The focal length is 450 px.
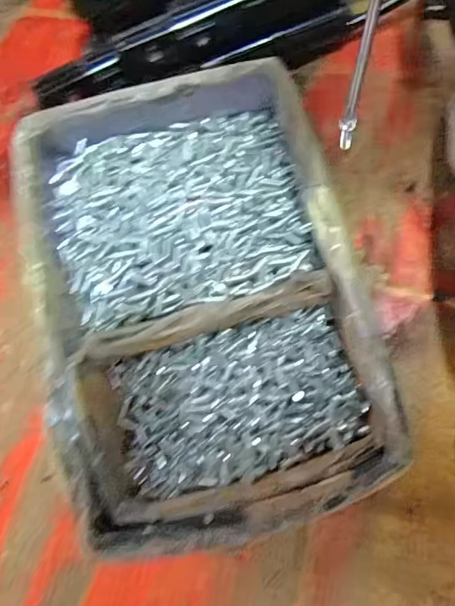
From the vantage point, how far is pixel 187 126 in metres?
0.302

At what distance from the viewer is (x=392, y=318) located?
28.9 centimetres

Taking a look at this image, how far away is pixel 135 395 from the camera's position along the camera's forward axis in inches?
10.60

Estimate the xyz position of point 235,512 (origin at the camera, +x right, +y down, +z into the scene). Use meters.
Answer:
(0.004, 0.100, 0.217)

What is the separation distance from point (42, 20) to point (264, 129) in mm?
227

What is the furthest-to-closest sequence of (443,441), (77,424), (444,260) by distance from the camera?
(444,260) > (443,441) > (77,424)

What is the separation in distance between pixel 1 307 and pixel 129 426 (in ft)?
0.414

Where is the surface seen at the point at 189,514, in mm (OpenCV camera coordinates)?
(-18, 102, 221)

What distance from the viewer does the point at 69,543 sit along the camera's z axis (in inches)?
10.64

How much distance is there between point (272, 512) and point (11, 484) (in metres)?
0.168

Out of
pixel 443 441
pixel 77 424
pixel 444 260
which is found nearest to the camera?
pixel 77 424

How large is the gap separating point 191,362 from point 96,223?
0.341 feet

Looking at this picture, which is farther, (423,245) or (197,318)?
(423,245)

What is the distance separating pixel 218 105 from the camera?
303mm

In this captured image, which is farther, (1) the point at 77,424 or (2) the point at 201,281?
(2) the point at 201,281

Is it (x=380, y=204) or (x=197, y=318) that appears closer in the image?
(x=197, y=318)

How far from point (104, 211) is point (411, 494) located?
0.252 metres

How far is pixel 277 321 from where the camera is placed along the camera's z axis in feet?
0.880

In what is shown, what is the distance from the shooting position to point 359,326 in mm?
233

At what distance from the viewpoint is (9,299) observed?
0.318m

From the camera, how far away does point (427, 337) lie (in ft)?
0.930

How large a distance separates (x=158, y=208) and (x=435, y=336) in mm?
196

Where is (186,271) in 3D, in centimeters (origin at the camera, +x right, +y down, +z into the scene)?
(-2.5, -1.9, 28.1)
